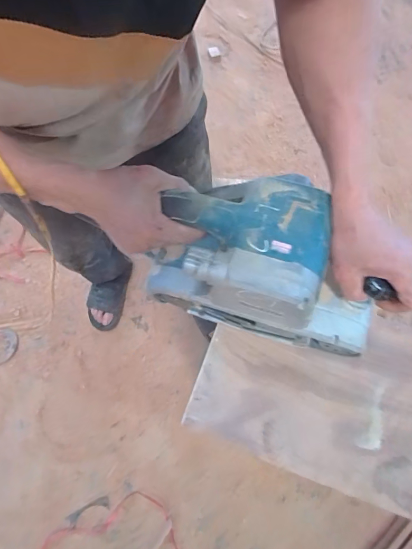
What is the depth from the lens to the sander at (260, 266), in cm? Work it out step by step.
Edges: (155, 298), (371, 300)
Real size across the view ≈ 26.5 cm
Size in pixels = √((371 − 155)² + (300 − 298)²) = 216 px
Focal length ≈ 340 px
Distance from the camera = focal length × real size ÷ size in pixels = 340 × 26.5 ÷ 216 = 41.7 cm
